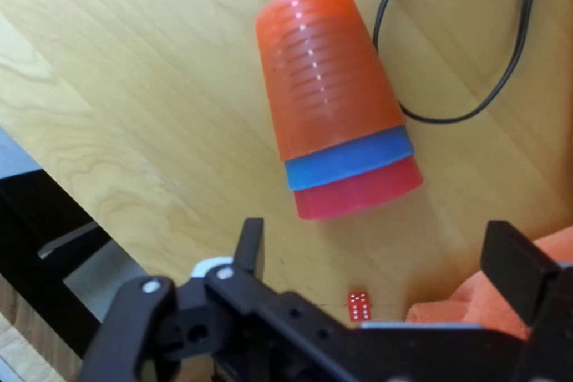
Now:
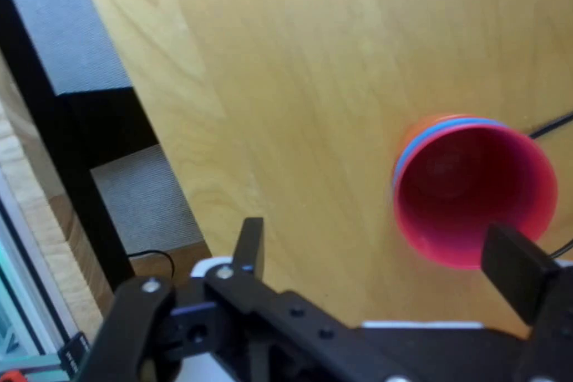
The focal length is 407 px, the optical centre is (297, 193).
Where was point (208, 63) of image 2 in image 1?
[49, 55]
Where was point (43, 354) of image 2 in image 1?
out of view
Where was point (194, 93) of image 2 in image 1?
[49, 95]
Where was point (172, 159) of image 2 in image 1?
[59, 177]
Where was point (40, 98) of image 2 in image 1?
out of view
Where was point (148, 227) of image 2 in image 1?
hidden
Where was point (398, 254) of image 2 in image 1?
hidden
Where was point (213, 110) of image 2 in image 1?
[76, 104]
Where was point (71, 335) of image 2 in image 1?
out of view
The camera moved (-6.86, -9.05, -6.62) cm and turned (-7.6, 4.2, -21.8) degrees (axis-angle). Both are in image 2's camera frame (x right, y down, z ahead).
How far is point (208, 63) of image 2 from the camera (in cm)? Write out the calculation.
Same point in image 1: (49, 55)
Lens distortion: small
Corrected for the turn = (49, 55) rotated by (7.6, -4.2, 21.8) degrees = (76, -116)
Disparity in y = -116 - 63 = -179 px
Pixels from centre = -116 - 193 = -309 px
Depth = (focal length * move down - pixels from centre * move ahead) / disparity = (407 * (-9.05) - (-309) * (-6.62)) / (-179) = (-3683.35 - 2045.58) / (-179) = -5728.93 / (-179) = 32.0 cm
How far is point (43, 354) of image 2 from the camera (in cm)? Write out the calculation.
Same point in image 1: out of view, so can't triangulate
Depth: about 44.4 cm
